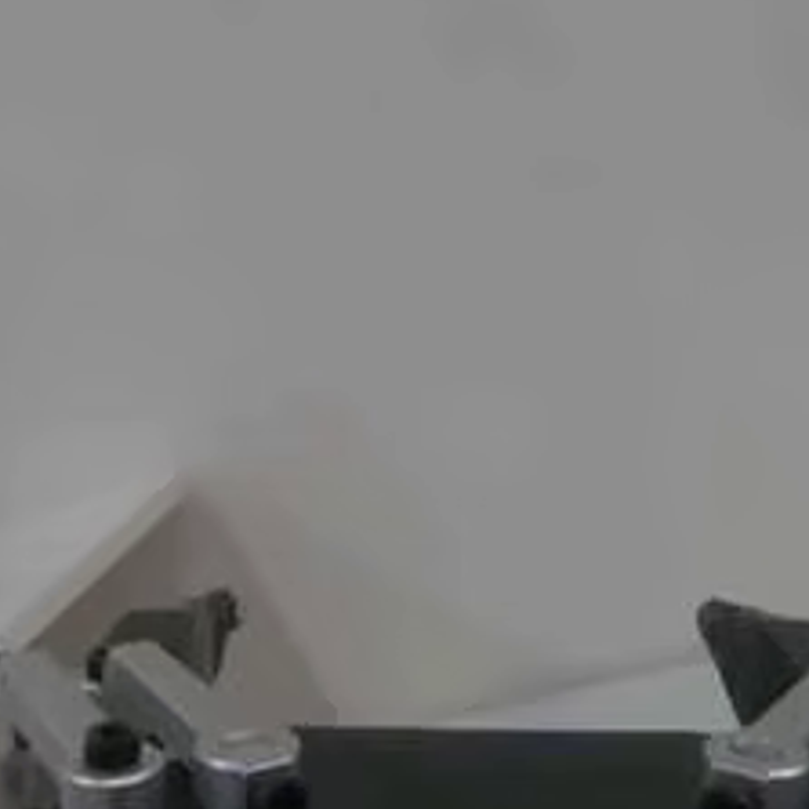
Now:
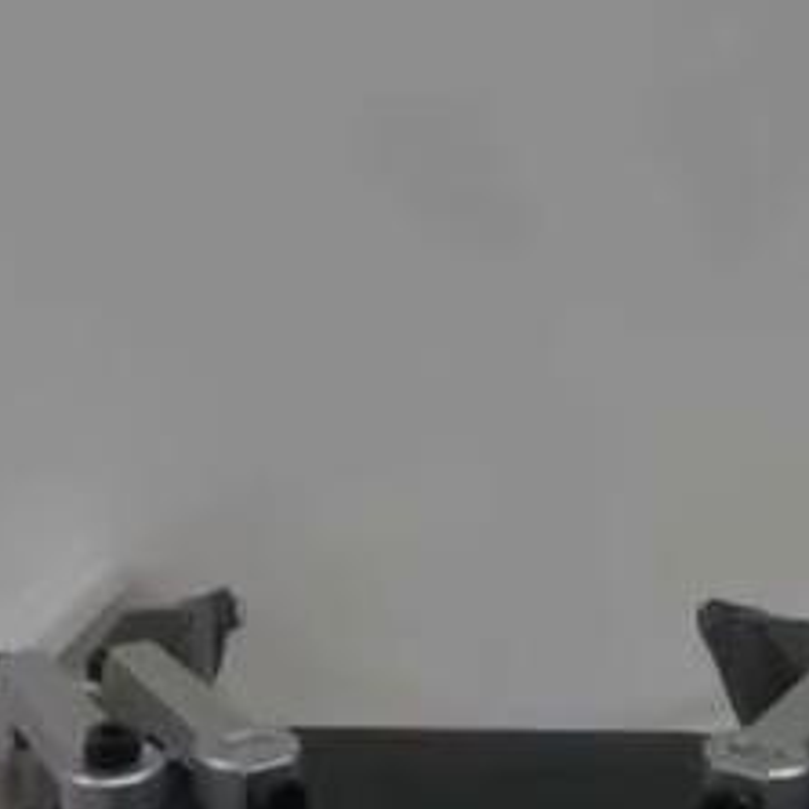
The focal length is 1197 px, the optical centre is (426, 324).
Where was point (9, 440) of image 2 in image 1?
[75, 347]
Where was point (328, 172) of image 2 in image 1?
[400, 84]
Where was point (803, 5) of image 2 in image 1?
out of view
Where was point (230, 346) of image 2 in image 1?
[297, 258]
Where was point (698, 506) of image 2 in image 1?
[764, 431]
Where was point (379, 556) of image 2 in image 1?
[439, 472]
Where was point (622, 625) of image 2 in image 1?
[681, 549]
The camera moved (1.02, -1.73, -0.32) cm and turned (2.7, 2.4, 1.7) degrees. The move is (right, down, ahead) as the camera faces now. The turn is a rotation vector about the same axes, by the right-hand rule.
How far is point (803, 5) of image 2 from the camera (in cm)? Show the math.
In image 1: out of view, so can't triangulate
Depth by eye ≈ 65.1 cm
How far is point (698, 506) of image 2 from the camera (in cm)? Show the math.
In image 1: (764, 431)
Lens distortion: small
Corrected for the turn = (764, 431) rotated by (-2.7, -2.4, -1.7) degrees = (716, 477)
Disparity in y = 477 - 506 = -29 px
Pixels from centre = 477 - 324 = 153 px
Depth = (focal length * move down - pixels from centre * move ahead) / disparity = (1197 * (-1.73) - 153 * (-0.32)) / (-29) = (-2070.81 - (-48.96)) / (-29) = -2021.85 / (-29) = 69.7 cm
